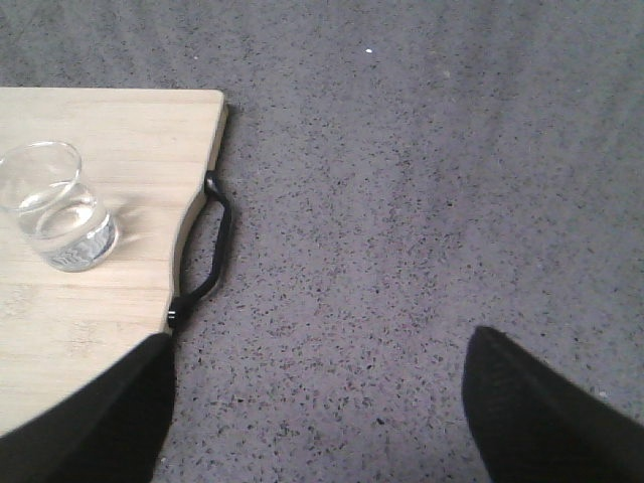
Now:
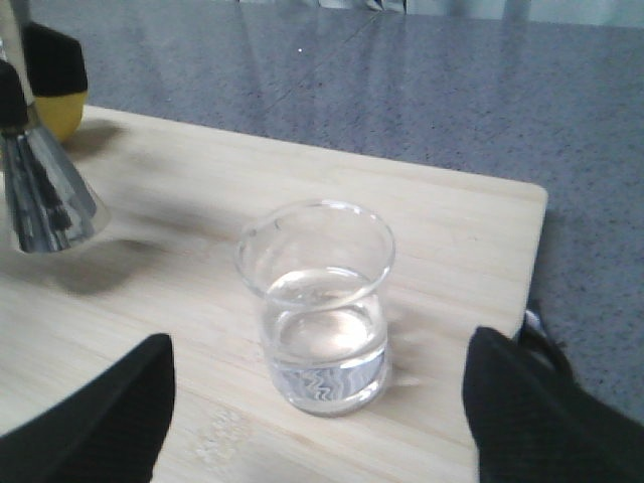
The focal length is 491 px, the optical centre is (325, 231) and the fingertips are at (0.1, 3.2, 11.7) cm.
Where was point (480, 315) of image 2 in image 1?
[176, 188]
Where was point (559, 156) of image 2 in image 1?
[244, 60]
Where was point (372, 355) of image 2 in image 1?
[101, 227]
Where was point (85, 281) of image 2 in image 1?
out of view
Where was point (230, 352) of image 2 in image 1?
[14, 254]
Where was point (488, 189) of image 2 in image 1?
[182, 99]
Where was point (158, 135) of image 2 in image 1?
out of view
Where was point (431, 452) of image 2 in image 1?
[147, 269]
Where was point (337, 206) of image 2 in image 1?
[39, 144]
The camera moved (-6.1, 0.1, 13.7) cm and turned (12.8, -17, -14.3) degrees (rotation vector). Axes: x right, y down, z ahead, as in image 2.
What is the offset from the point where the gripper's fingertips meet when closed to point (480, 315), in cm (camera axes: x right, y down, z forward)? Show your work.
Same point in image 1: (176, 188)
Lens distortion: small
Corrected for the turn = (176, 188) rotated by (-12.8, 17, 14.3) degrees = (326, 281)
Disparity in x = 326 - 480 = -154 px
Pixels from centre = 326 - 325 = 1 px
Depth = (focal length * move right - pixels from centre * move ahead) / disparity = (491 * (-6.1) - 1 * 13.7) / (-154) = (-2995.1 - 13.7) / (-154) = -3008.8 / (-154) = 19.5 cm
Right of the camera = (x - centre x) * depth / focal length = (480 - 325) * 19.5 / 491 = 6.2 cm
Down from the camera = (y - centre y) * depth / focal length = (315 - 231) * 19.5 / 491 = 3.3 cm
Offset = (right, down, depth) - fingertips = (6.2, 3.3, 19.5) - (0.1, 3.2, 11.7) = (6.1, 0.1, 7.8) cm
If I closed now, would that point be between the fingertips? no
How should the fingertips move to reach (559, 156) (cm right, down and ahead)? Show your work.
Same point in image 1: (244, 60)
Lens distortion: small
Corrected for the turn = (244, 60) rotated by (-12.8, 17, 14.3) degrees = (420, 179)
Disparity in x = 420 - 559 = -139 px
Pixels from centre = 420 - 325 = 95 px
Depth = (focal length * move right - pixels from centre * move ahead) / disparity = (491 * (-6.1) - 95 * 13.7) / (-139) = (-2995.1 - 1301.5) / (-139) = -4296.6 / (-139) = 30.9 cm
Right of the camera ≈ 14.6 cm
Down from the camera ≈ -4.6 cm
Offset = (right, down, depth) - fingertips = (14.6, -4.6, 30.9) - (0.1, 3.2, 11.7) = (14.5, -7.8, 19.2) cm
If I closed now, would that point be between the fingertips? no
